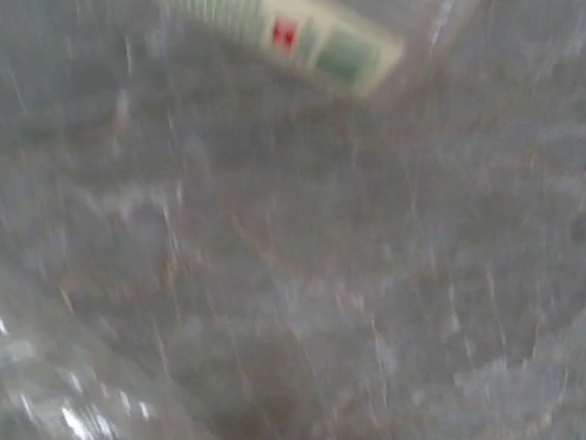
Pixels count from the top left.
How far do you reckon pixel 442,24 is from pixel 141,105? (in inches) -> approx. 3.6 inches
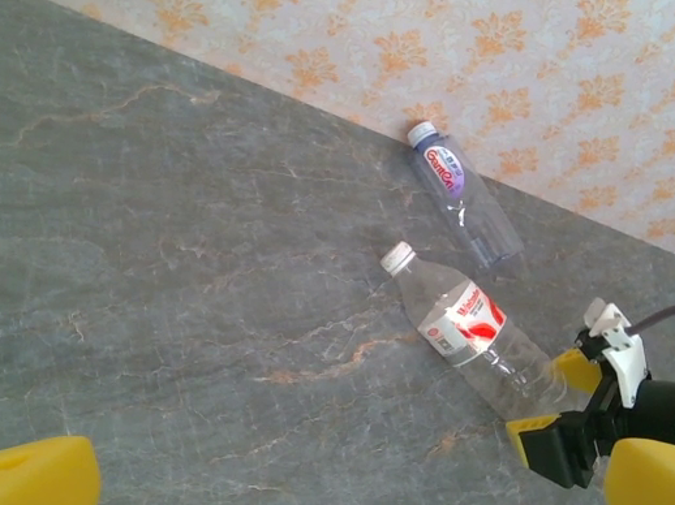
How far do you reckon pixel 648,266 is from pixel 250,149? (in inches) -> approx. 24.0 inches
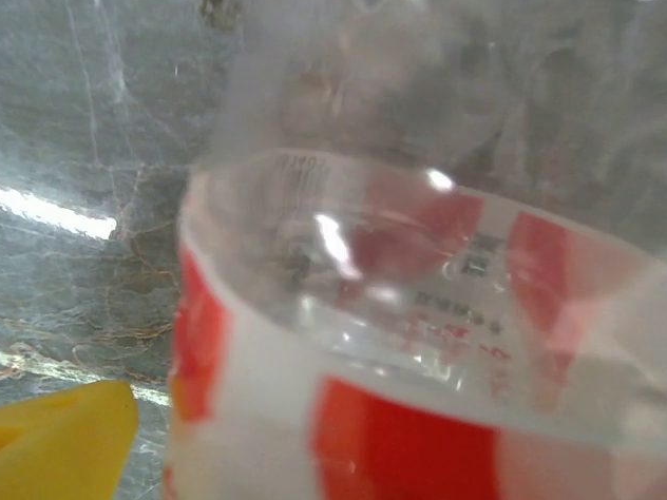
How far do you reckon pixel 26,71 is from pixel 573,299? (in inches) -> approx. 4.9 inches
